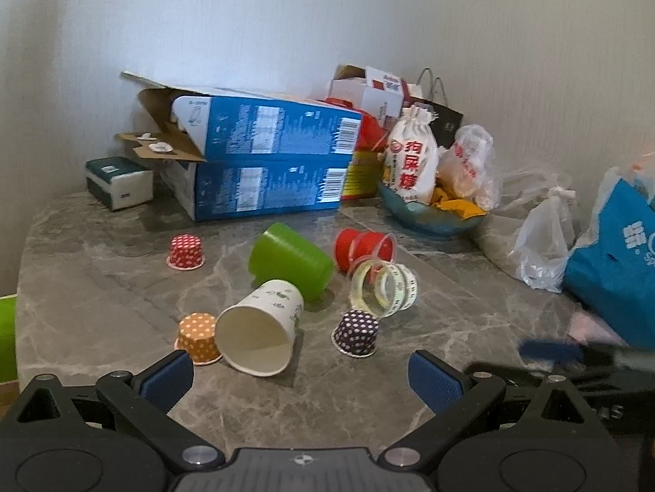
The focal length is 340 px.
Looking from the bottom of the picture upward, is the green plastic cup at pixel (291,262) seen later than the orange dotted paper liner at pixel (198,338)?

yes

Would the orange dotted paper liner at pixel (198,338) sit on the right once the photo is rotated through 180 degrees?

yes

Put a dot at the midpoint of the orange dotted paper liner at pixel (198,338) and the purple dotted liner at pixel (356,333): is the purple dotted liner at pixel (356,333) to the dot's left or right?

right

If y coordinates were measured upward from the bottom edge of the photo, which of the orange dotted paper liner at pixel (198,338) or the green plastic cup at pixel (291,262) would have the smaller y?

the orange dotted paper liner

